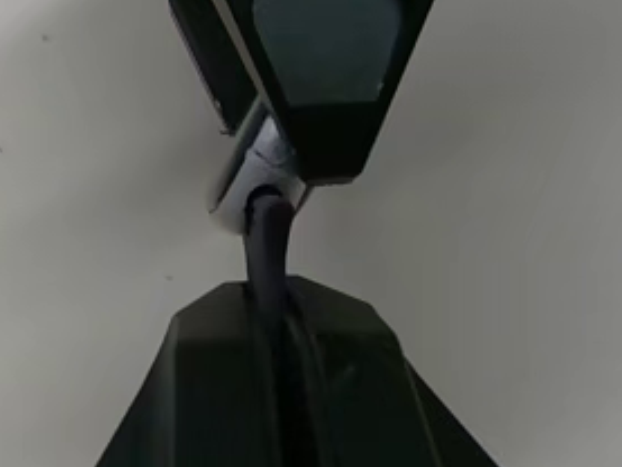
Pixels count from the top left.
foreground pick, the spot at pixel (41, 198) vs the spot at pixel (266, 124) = the spot at pixel (266, 124)
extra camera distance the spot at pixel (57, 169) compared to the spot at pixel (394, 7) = 10 cm
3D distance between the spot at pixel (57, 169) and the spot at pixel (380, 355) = 12 cm
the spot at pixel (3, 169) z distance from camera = 18 cm
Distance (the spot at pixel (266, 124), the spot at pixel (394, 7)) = 2 cm
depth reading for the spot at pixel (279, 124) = 8 cm
